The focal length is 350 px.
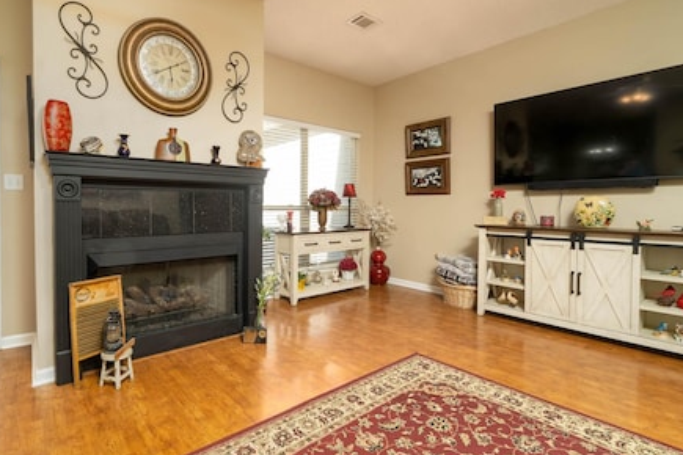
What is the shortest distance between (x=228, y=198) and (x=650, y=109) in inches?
129

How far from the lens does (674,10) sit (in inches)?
119

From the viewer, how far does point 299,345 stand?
2.59 metres

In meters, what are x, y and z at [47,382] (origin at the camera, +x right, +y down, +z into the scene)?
(-1.72, 0.90, 1.81)

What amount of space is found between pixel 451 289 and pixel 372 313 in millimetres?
916

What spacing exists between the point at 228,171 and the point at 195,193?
0.95 feet

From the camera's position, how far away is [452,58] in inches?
163

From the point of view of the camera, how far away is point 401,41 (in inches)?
142

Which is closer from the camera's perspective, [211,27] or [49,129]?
[49,129]

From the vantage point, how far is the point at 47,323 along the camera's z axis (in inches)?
72.3

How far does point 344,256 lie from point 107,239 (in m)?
2.88

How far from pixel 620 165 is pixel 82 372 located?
4198 mm

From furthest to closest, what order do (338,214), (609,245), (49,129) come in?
(338,214)
(609,245)
(49,129)

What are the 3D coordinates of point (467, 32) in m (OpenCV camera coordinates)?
(1.13, -1.88, 3.51)

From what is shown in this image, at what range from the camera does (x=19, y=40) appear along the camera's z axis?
2.11 m

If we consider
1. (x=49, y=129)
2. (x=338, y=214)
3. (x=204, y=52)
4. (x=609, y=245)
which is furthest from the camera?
(x=338, y=214)

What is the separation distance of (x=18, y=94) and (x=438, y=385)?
3.43 m

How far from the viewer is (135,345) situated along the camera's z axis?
6.99 ft

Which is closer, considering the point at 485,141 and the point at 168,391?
the point at 168,391

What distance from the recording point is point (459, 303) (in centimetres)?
387

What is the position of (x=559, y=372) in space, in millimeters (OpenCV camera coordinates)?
(1300, 892, 2518)

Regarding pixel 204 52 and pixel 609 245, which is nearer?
pixel 204 52

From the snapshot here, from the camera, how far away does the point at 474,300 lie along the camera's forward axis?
152 inches
